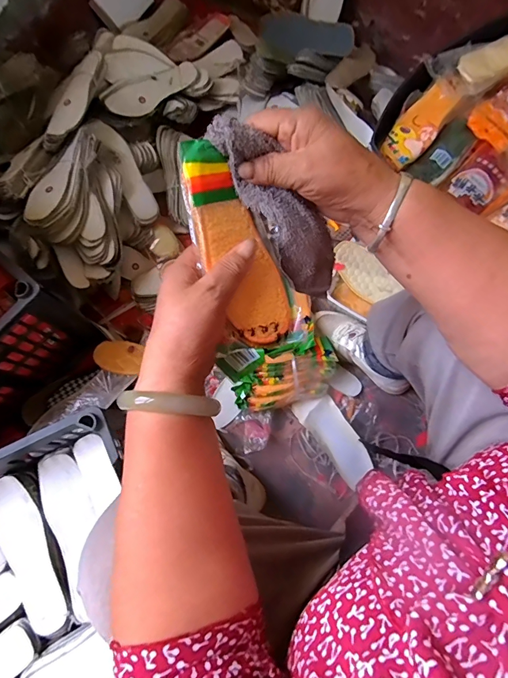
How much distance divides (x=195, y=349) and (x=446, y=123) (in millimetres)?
638

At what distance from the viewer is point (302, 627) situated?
0.271m

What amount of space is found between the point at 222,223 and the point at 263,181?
0.146 ft

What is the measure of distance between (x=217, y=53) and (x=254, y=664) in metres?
1.125

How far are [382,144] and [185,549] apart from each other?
64.9 centimetres

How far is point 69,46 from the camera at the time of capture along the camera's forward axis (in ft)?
2.779

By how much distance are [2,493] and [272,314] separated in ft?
1.761

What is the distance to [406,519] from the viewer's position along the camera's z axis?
26.9 cm

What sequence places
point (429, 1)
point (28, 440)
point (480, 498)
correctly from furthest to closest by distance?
1. point (429, 1)
2. point (28, 440)
3. point (480, 498)

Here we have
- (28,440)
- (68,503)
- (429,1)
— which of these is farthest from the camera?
(429,1)

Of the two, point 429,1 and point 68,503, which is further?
point 429,1

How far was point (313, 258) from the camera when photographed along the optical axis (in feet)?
1.079

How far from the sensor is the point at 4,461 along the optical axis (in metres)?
0.563

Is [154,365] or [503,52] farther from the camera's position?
[503,52]

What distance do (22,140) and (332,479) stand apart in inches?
38.44

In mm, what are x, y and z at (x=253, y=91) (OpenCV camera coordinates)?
(-2, -549, 849)

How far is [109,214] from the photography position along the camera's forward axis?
77.8 cm

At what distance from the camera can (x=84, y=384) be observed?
2.586 ft

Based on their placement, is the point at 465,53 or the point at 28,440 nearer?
the point at 28,440

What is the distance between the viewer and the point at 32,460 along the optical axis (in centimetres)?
58.8

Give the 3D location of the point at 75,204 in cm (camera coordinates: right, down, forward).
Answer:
(-33.5, -25.3, 71.8)

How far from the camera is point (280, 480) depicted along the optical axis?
778mm

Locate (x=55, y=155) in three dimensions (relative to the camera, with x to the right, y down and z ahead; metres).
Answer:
(-0.404, -0.371, 0.775)
